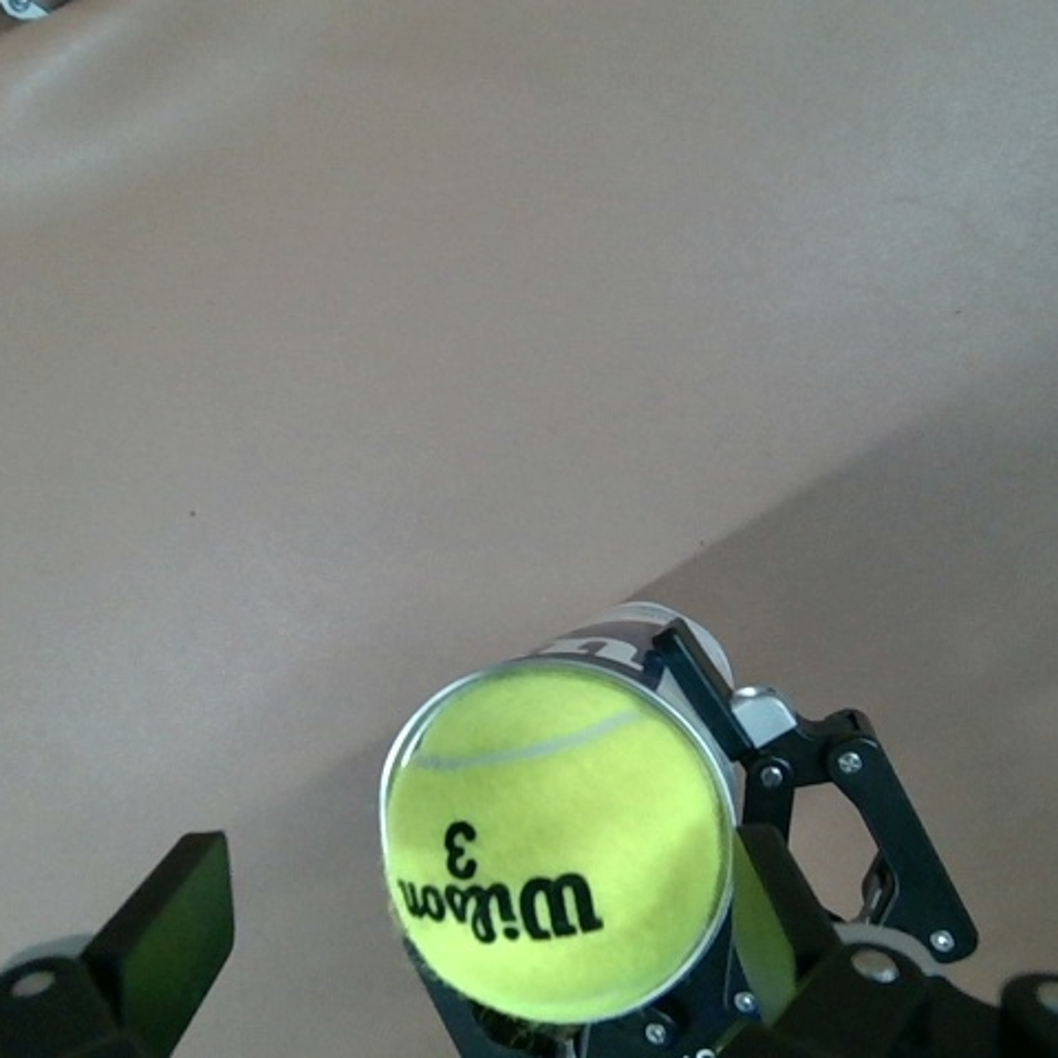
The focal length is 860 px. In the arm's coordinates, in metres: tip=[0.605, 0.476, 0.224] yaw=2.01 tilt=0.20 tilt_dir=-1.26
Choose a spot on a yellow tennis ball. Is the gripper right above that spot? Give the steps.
Yellow tennis ball: pixel (556, 865)
Going straight down, the gripper lands at: (486, 835)
Gap right in the picture ~ 0.014 m
Gap up in the picture ~ -0.005 m
Picture right, in the arm's axes = (cos(yaw), sin(yaw)) = (cos(2.01), sin(2.01)) = (-0.425, 0.905)
Picture up, in the arm's axes = (-sin(yaw), cos(yaw)) = (-0.905, -0.425)
Move = gap right * picture right + gap up * picture up = 0.014 * (-0.425, 0.905) + (-0.005) * (-0.905, -0.425) = (-0.001, 0.015) m
Target = tip + move = (0.605, 0.476) + (-0.001, 0.015) = (0.604, 0.491) m
Length of the move = sqrt((-0.001)**2 + 0.015**2) = 0.015 m
Lined up (within 0.02 m)? 0.015 < 0.02, so yes
